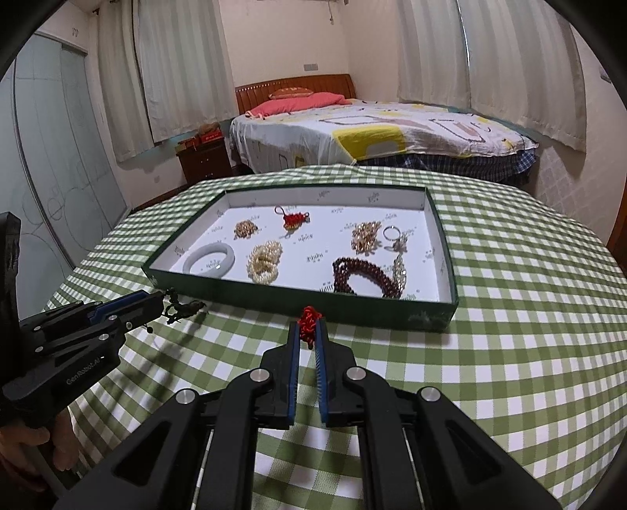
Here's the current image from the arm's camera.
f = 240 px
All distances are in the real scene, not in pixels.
Any idea how far pixel x=468, y=207 is from pixel x=215, y=221?
~409 mm
Which is at a greater distance from the camera, pixel x=185, y=102 or pixel x=383, y=361?
pixel x=185, y=102
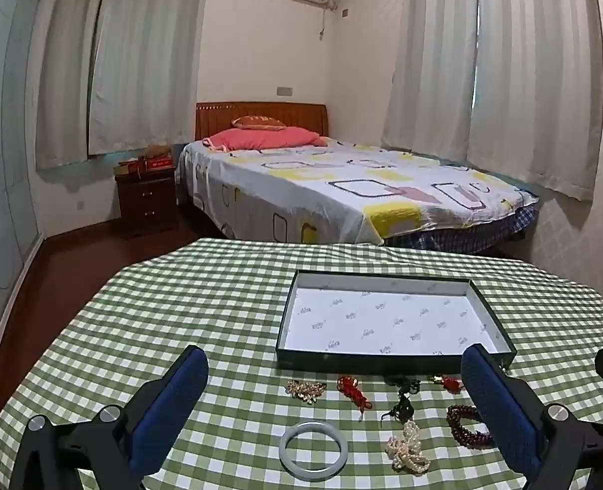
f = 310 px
Any idea how far pixel x=539, y=286 is from pixel x=372, y=17?
~2761 mm
Which is at a greater distance from the camera, pixel x=150, y=459 or pixel x=372, y=17?
pixel x=372, y=17
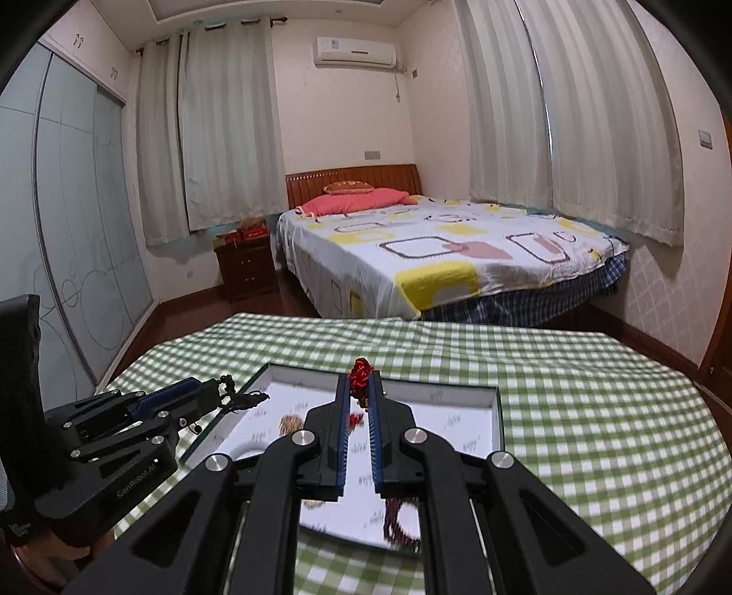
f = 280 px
Any idea how far pixel x=332, y=87 is from pixel x=281, y=171?
~1066 mm
Which is at a greater distance from the camera, pixel x=486, y=447 or pixel x=371, y=340?
pixel x=371, y=340
